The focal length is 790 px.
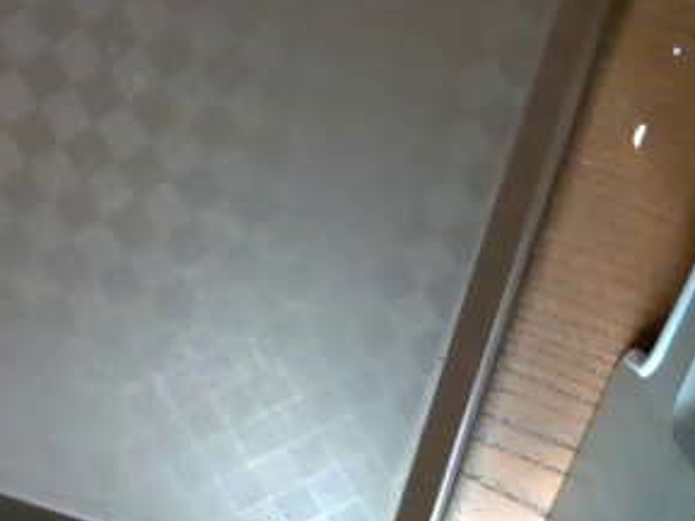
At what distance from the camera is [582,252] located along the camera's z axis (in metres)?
0.22

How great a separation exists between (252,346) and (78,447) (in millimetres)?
69

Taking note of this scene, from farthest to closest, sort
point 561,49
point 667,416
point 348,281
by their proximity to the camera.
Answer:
point 348,281 > point 561,49 > point 667,416

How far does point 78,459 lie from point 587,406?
0.535ft

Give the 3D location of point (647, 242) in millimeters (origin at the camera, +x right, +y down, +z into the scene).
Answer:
(86, -5, 216)

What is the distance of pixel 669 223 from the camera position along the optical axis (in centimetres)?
21.4

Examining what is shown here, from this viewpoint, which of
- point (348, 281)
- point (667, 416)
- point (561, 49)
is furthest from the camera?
point (348, 281)

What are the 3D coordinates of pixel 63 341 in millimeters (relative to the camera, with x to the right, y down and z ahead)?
(-87, 26, 260)

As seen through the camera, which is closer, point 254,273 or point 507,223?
point 507,223

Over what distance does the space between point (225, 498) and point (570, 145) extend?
0.15m

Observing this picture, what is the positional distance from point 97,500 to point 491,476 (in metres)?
0.13

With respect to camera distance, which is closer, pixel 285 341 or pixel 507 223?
pixel 507 223

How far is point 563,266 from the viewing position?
222 millimetres

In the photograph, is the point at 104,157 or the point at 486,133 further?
the point at 104,157

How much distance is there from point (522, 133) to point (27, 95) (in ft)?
0.48

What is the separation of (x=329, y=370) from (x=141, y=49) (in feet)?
0.35

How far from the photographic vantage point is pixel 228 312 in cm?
24.6

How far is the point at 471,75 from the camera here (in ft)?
0.72

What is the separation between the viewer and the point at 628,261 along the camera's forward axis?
218mm

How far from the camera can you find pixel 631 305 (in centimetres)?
21.9

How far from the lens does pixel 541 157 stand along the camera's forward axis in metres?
0.22

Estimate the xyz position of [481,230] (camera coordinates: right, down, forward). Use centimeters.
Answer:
(3.9, -0.9, 22.5)

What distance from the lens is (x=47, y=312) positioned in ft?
0.85
